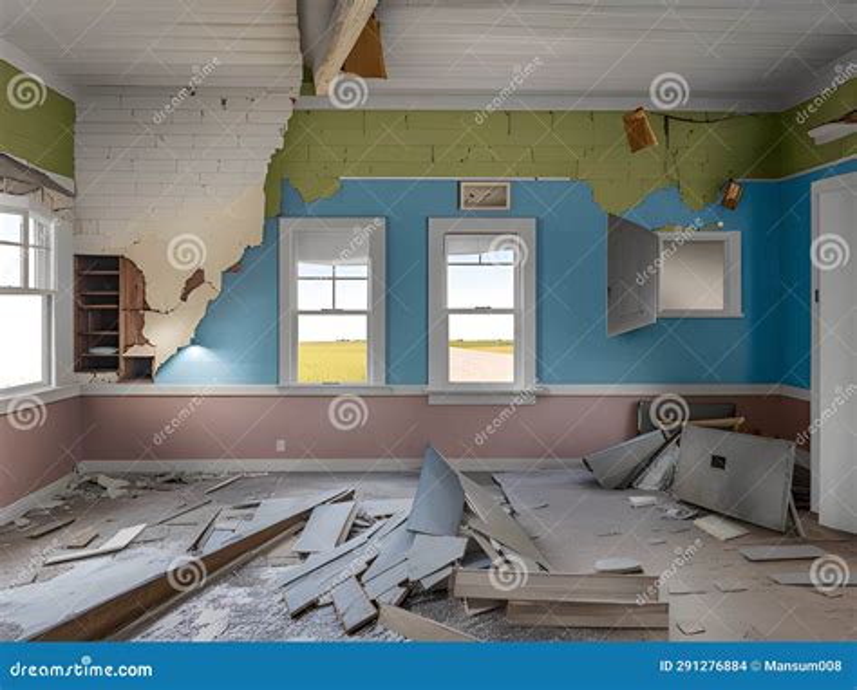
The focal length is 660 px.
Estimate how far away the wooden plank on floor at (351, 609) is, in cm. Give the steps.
Edges: (338, 584), (365, 626)
Actual size ≈ 24.8 cm
Size in the image = √((365 − 338)² + (626 − 584)²) = 50 px
Depth = focal length × actual size ÷ size in the image = 660 × 24.8 ÷ 50 = 327.4 cm
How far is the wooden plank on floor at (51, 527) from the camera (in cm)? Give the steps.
Edges: (28, 537), (75, 518)
Actual size ≈ 35.6 cm
Size in the image = √((75 − 28)² + (537 − 518)²) = 51 px
Depth = focal length × actual size ÷ size in the image = 660 × 35.6 ÷ 51 = 460.7 cm
